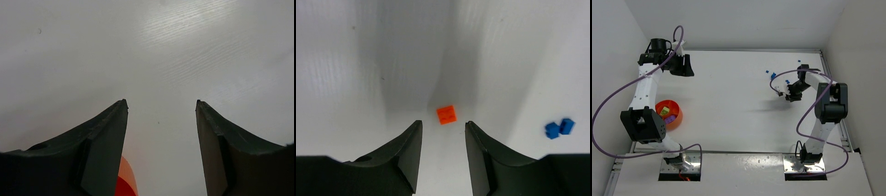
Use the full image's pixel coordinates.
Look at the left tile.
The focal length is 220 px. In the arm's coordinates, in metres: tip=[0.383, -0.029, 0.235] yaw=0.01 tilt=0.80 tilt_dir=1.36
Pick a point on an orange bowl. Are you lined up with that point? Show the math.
Orange bowl: pixel (126, 190)
Spot straight below the gripper: (136, 77)
Error right in the image: about -0.023 m
Error up in the image: about -0.158 m
Image right, in the arm's axes = (cos(yaw), sin(yaw)) = (cos(0.01), sin(0.01)) = (1.000, 0.010)
Image up, in the arm's axes = (-sin(yaw), cos(yaw)) = (-0.010, 1.000)
Move = error right * image right + error up * image up = -0.023 * (1.000, 0.010) + (-0.158) * (-0.010, 1.000) = (-0.021, -0.158) m
Goal = tip + move = (0.383, -0.029) + (-0.021, -0.158) = (0.362, -0.187) m
Length of the move = sqrt((-0.021)^2 + (-0.158)^2) = 0.159 m
Lined up (within 0.02 m)? 0.159 >= 0.02, so no
